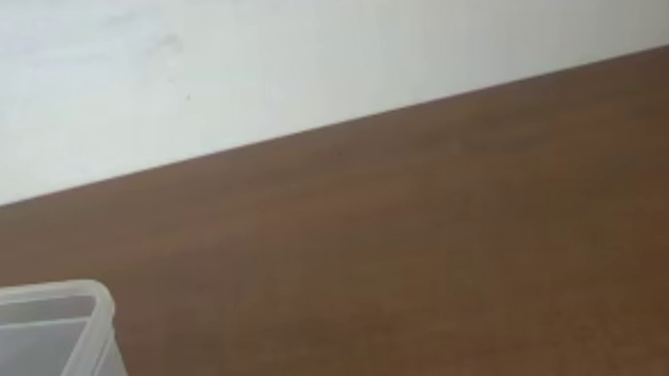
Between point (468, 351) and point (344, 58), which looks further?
point (344, 58)

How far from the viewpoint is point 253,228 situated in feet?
1.645

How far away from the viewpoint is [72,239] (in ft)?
1.774

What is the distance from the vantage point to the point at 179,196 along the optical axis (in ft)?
1.862

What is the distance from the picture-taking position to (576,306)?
0.373 metres

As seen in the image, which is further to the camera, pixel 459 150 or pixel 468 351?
pixel 459 150

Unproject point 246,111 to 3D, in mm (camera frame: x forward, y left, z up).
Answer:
(615, 74, 62)

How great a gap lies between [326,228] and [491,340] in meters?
0.153

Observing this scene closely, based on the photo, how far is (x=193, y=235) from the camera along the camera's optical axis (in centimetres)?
51.2

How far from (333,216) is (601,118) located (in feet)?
0.658

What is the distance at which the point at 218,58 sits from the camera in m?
0.594

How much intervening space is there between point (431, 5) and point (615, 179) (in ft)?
0.680

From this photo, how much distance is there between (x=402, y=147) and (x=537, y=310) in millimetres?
213

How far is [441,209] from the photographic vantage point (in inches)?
18.75

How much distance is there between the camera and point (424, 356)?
1.182ft

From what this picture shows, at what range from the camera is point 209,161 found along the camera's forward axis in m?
0.613

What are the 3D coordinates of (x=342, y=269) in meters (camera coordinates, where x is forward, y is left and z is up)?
(0.440, -0.004, -0.048)

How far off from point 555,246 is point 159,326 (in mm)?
226

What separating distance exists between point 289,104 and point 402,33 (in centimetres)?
10.3

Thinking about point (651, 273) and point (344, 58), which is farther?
point (344, 58)

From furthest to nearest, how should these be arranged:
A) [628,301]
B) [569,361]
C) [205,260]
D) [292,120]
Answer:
[292,120]
[205,260]
[628,301]
[569,361]

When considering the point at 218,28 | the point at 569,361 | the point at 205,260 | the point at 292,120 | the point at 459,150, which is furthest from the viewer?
the point at 292,120

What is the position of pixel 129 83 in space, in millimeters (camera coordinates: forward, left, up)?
(595, 165, 83)
